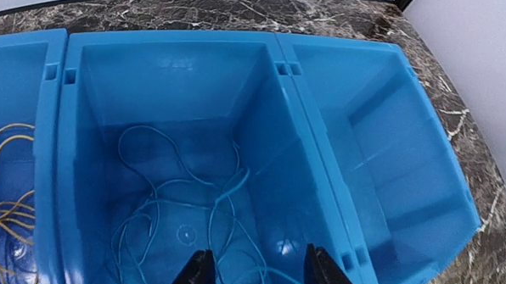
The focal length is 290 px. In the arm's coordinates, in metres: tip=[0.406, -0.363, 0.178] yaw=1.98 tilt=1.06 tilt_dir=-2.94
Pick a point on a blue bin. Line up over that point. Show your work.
Blue bin: at (384, 145)
Going straight down, the gripper lands at: (198, 274)
Offset right in the picture ~ 0.186 m
Offset up in the picture ~ 0.127 m
Picture right, in the arm's axes = (cos(yaw), sin(yaw)) = (cos(1.98), sin(1.98)) = (-0.398, 0.917)
Picture up, in the arm's axes = (-sin(yaw), cos(yaw)) = (-0.917, -0.398)
Move = offset right * picture right + offset up * picture up = 0.186 * (-0.398, 0.917) + 0.127 * (-0.917, -0.398) = (-0.190, 0.120) m
Target = tip + move = (0.406, -0.363) + (-0.190, 0.120) = (0.216, -0.243) m
Distance to move = sqrt((-0.190)**2 + 0.120**2) = 0.225 m
Lined up before the move (within 0.02 m)? 0.225 >= 0.02, so no
